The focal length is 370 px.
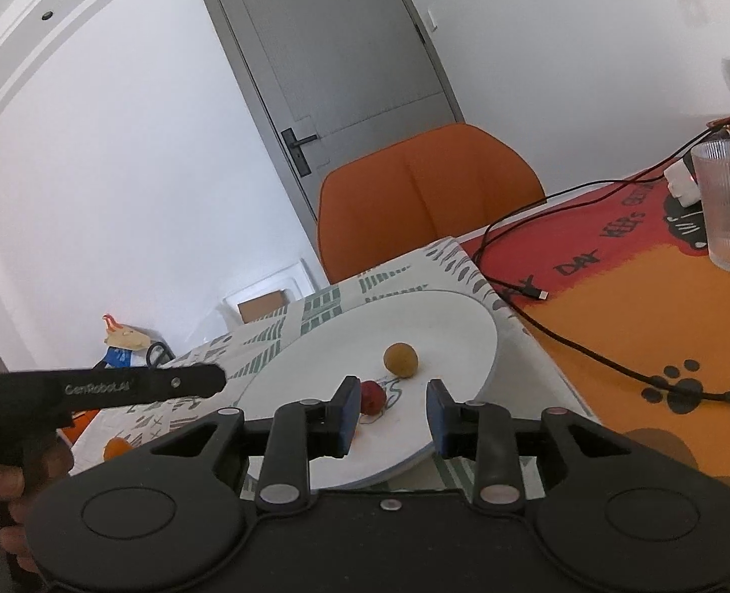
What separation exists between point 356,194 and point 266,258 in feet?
3.66

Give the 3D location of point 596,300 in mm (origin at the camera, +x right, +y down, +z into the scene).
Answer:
(192, 4, 271)

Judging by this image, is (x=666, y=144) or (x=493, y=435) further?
(x=666, y=144)

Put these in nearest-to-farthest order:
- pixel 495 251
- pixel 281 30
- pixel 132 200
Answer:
pixel 495 251, pixel 281 30, pixel 132 200

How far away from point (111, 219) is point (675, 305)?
219.2 centimetres

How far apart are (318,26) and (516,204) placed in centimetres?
138.4

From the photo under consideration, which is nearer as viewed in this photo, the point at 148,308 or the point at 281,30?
the point at 281,30

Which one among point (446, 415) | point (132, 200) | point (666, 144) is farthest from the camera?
point (132, 200)

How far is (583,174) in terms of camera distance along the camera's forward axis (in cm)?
89.8

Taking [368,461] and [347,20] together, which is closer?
[368,461]

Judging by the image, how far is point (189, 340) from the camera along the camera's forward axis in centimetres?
173.2

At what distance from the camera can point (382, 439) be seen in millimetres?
235

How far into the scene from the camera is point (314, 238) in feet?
5.79

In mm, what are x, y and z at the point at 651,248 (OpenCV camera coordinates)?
(285, -49, 293)

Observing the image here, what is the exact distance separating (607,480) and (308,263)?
5.921 feet

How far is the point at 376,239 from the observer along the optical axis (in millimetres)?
768

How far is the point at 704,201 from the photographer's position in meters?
0.21

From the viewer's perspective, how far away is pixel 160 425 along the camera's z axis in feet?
1.25

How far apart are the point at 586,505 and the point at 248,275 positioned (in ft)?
6.17

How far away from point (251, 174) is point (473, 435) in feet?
5.79

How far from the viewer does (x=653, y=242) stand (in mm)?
299

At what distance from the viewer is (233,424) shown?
8.3 cm

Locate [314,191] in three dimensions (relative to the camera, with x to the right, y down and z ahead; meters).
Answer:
(-0.236, -0.485, 1.692)
